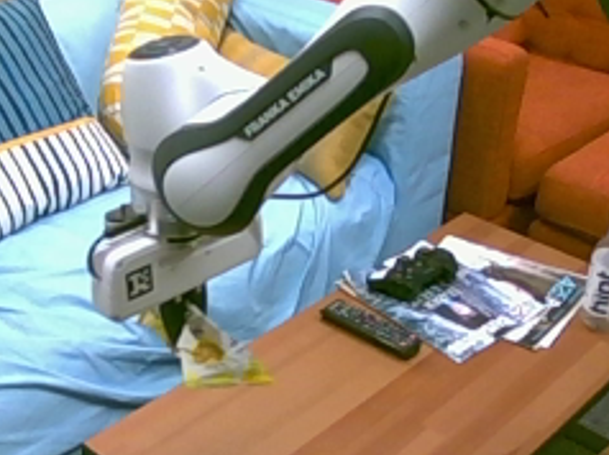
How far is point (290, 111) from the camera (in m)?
0.796
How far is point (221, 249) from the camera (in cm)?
106.2
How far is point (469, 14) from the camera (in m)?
0.763
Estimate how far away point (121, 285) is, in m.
0.984
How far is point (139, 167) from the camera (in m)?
0.960
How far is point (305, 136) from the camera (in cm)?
80.3
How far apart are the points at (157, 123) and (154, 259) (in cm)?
14.4
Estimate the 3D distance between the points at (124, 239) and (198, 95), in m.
0.160
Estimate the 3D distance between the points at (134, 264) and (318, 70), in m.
0.303
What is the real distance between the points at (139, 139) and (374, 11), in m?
0.276
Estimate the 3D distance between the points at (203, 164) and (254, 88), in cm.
12.5
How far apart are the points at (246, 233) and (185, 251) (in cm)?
8.1
